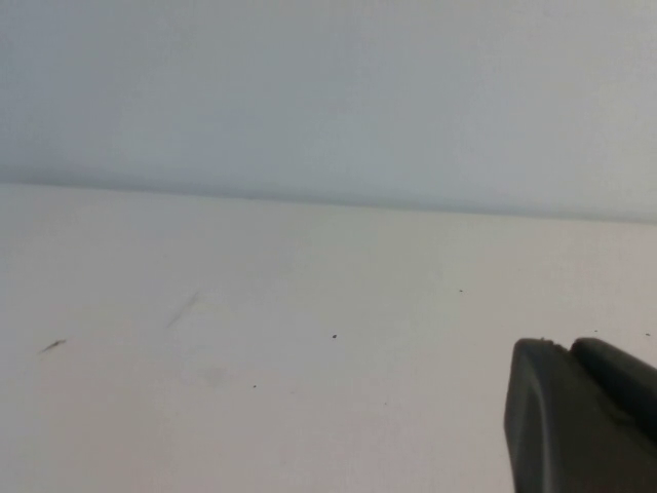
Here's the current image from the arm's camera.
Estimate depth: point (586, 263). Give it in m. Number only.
0.703
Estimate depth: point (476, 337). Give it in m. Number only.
0.561
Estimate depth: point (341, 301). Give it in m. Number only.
0.627
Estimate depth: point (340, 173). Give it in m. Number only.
0.822
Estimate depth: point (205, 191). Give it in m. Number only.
0.869
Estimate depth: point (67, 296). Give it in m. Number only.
0.638
